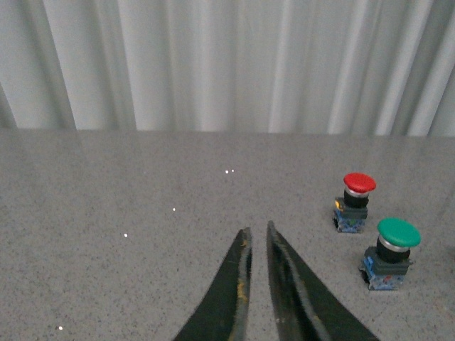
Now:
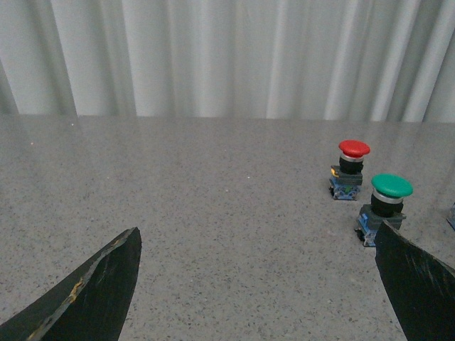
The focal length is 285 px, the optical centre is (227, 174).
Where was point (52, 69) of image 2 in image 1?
[50, 82]
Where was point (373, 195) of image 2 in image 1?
[379, 240]
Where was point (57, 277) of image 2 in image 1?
[57, 328]
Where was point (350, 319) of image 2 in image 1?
out of view
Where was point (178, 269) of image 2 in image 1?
[179, 318]
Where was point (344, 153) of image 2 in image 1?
[349, 188]
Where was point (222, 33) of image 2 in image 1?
[224, 47]
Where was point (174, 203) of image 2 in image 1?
[175, 237]
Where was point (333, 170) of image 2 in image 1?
[337, 203]
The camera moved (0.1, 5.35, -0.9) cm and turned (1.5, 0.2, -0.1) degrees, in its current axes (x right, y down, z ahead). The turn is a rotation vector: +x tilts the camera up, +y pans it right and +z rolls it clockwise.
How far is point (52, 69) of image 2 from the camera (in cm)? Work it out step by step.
Same point in image 1: (50, 82)
Lens distortion: small
With the camera's turn undone = (50, 82) rotated by (-1.5, -0.2, 0.1) degrees = (50, 90)
Disparity in y = 90 - 69 = 21 px
Pixels from centre = 90 - 174 = -84 px
Depth = (focal length · move down - pixels from centre · move ahead) / disparity = (285 · 5.35 - (-84) · (-0.9)) / 21 = (1524.75 - 75.6) / 21 = 1449.15 / 21 = 69.0 cm
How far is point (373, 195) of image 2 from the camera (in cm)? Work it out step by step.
Same point in image 1: (379, 240)
Lens distortion: small
With the camera's turn undone = (379, 240) rotated by (-1.5, -0.2, 0.1) degrees = (379, 248)
Disparity in y = 248 - 195 = 53 px
Pixels from centre = 248 - 174 = 74 px
Depth = (focal length · move down - pixels from centre · move ahead) / disparity = (285 · 5.35 - 74 · (-0.9)) / 53 = (1524.75 - (-66.6)) / 53 = 1591.35 / 53 = 30.0 cm
